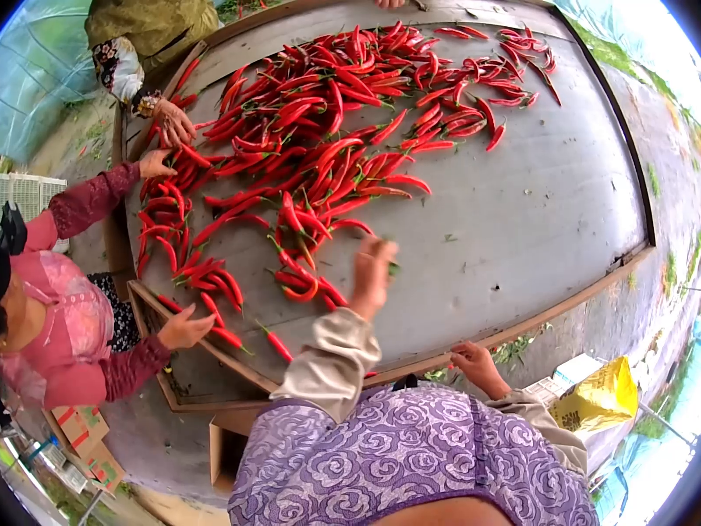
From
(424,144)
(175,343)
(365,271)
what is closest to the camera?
(365,271)

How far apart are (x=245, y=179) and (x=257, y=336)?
0.403 m

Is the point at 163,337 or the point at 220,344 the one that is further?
the point at 220,344

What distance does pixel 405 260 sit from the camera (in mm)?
627

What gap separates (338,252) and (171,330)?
441 millimetres

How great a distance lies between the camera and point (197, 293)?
645 millimetres

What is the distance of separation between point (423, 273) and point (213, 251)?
526mm

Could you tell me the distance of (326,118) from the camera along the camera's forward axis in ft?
1.893

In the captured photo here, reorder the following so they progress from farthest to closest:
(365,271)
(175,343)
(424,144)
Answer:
(424,144), (175,343), (365,271)

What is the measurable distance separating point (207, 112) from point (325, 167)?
43.7 cm

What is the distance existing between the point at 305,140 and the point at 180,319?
526mm

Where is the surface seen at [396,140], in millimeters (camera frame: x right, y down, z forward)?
(114, -300, 607)

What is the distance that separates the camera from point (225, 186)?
0.640 meters

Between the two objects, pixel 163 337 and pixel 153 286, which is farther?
pixel 153 286

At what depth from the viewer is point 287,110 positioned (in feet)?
1.806

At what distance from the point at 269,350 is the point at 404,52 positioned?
0.886 m

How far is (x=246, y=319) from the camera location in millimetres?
637

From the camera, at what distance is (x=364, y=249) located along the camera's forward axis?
476mm

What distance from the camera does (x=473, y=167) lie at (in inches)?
23.62

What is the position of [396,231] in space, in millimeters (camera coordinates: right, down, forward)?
(106, -74, 621)

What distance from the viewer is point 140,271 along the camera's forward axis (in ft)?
2.142

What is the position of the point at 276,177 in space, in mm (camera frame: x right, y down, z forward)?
(-177, -208, 613)

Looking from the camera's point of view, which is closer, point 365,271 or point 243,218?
point 365,271
